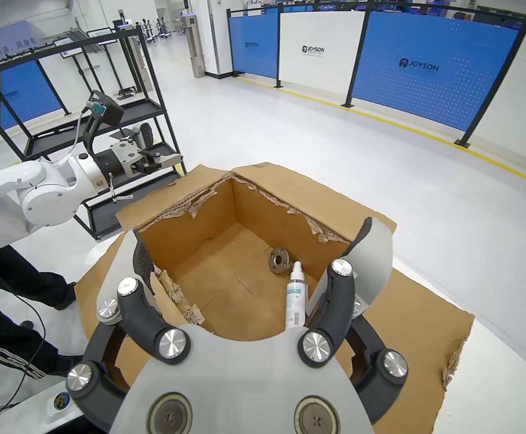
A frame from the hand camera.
<question>From the spray bottle at (296, 288) to the round metal flange at (280, 261): what is the 3D move in camera-relative left/right, up/down and forward/back? (in centimeters) Use signs: + is left and down and forward.</question>
<answer>[2.2, -3.5, 6.3]</answer>
<question>Is the round metal flange narrow enough for a parallel gripper with a 2 centimetres stroke? Answer yes or no.</question>
<answer>No.</answer>
